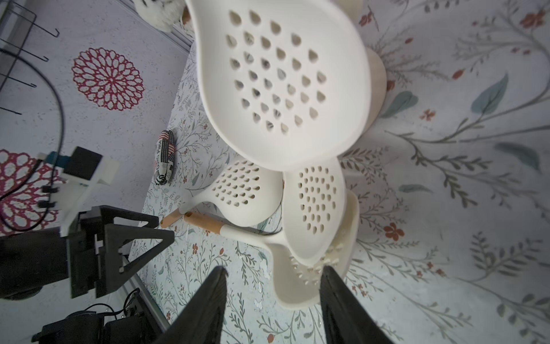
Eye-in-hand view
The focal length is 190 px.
The z-distance from the camera to the wooden handle at (195, 219) is 358 mm.
Relative to my fingers, the wooden handle at (195, 219) is on my left.
